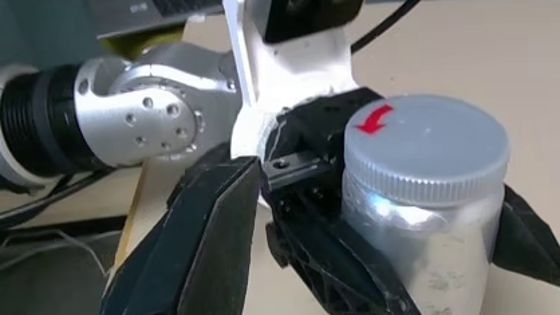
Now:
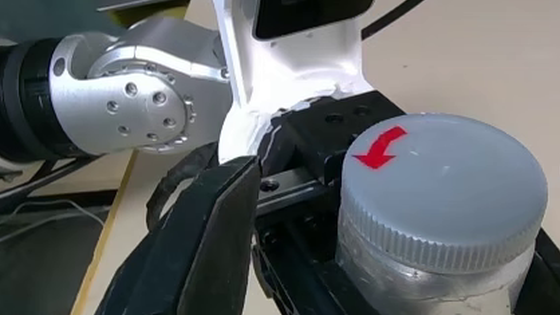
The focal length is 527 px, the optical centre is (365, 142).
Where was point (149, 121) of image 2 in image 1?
[163, 131]
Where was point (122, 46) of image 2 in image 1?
[139, 65]
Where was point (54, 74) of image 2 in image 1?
[79, 93]
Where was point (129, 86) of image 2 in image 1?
[146, 100]
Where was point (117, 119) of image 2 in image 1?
[134, 131]
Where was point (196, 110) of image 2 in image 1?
[204, 120]
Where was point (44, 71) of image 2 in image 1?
[69, 91]
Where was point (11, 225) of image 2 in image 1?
out of view
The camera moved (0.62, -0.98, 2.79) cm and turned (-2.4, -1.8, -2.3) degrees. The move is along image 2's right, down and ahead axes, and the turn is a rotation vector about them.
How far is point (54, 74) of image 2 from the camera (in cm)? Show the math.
Same point in image 1: (79, 93)
Lens distortion: small
Corrected for the turn = (79, 93) rotated by (2.4, 1.8, 2.3) degrees = (101, 61)
Disparity in x = 101 - 54 = 47 px
Pixels from centre = 101 - 365 = -264 px
Depth = (focal length * move right - pixels from centre * move ahead) / disparity = (527 * 0.62 - (-264) * 2.79) / 47 = (326.74 - (-736.56)) / 47 = 1063.3 / 47 = 22.6 cm
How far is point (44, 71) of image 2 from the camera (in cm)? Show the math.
Same point in image 1: (69, 91)
Lens distortion: small
Corrected for the turn = (69, 91) rotated by (2.4, 1.8, 2.3) degrees = (92, 58)
Disparity in x = 92 - 44 = 48 px
Pixels from centre = 92 - 365 = -273 px
Depth = (focal length * move right - pixels from centre * move ahead) / disparity = (527 * 0.62 - (-273) * 2.79) / 48 = (326.74 - (-761.67)) / 48 = 1088.41 / 48 = 22.7 cm
